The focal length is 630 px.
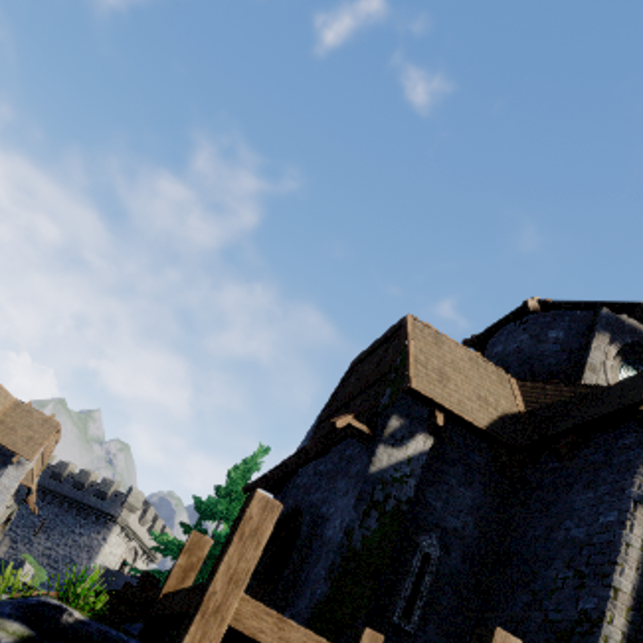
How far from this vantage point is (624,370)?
17643mm

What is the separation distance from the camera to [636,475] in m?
10.8

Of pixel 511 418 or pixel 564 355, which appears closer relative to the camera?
pixel 511 418

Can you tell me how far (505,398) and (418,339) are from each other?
237cm

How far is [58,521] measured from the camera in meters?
50.2

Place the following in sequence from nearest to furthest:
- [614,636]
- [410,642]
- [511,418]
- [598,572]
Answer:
1. [614,636]
2. [598,572]
3. [410,642]
4. [511,418]

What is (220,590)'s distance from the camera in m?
5.80

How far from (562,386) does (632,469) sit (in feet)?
17.4

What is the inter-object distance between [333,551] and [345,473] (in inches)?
94.1

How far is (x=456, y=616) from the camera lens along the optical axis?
461 inches

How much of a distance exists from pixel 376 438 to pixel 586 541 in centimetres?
394

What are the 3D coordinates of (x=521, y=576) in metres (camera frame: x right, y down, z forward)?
(3.49, 4.62, 11.49)

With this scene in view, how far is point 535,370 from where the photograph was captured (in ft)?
57.1

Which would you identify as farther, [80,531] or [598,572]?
[80,531]

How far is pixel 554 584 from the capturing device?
35.0 feet

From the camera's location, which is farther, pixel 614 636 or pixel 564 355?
pixel 564 355

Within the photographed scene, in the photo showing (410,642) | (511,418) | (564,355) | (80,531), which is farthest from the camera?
(80,531)

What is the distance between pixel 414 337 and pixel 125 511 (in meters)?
42.3

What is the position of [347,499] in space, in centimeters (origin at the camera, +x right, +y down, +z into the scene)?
(46, 350, 1215)

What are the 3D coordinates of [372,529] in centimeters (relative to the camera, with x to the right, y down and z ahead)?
(92, 389, 1160)

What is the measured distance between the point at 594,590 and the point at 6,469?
29495 millimetres

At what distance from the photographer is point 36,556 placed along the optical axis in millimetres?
48202

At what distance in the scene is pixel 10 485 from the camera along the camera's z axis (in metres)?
30.3
